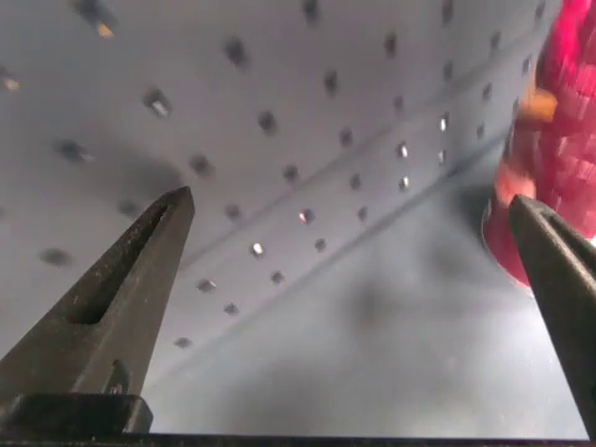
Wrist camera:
Find which of pixel <107, 323> and pixel <283, 31> lies farther from the camera. Answer in a sentence.
Pixel <283, 31> is more distant.

What is the distance between the camera and pixel <483, 217> in centimeters? Tell me briefly.
Depth: 18.2 cm.

Of the two, pixel <253, 339> and pixel <196, 137>, which is closest to the camera? Tell me briefly.
Should be pixel <196, 137>.

From the camera, how far is pixel <106, 27> in centimeters? Tell me briefly.
Estimated at 8.8 cm.

Quick check: how far is pixel <107, 323> from pixel <483, 217> in centimeters? Tell me briefly.
~16.0 cm

So is pixel <21, 186> further from the camera than 20 cm, would you say? Answer yes or no.
no

